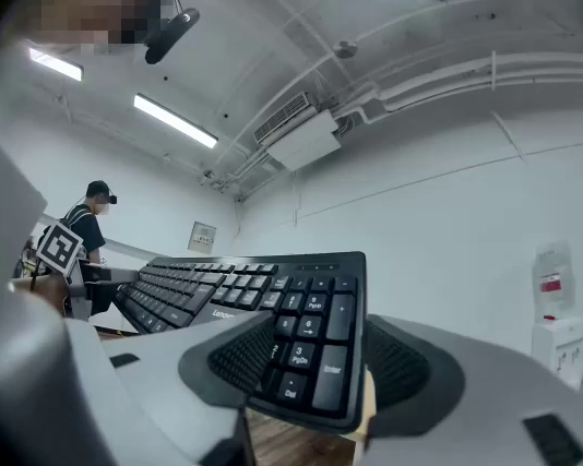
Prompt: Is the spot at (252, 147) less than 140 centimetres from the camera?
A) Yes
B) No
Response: B) No

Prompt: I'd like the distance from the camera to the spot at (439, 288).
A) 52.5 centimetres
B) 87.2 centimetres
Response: B) 87.2 centimetres

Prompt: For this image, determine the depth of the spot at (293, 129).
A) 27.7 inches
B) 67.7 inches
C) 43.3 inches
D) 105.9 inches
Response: B) 67.7 inches

